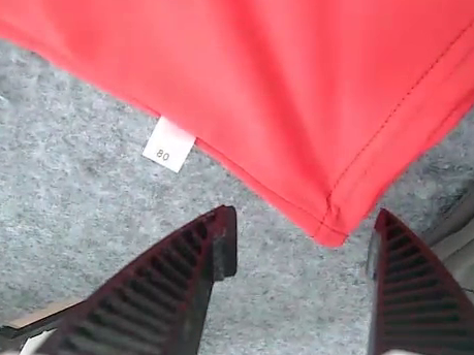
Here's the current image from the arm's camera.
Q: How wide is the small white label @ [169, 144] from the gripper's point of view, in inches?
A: 0.7 inches
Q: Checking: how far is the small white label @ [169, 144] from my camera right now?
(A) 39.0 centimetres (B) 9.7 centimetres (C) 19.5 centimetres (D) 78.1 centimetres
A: C
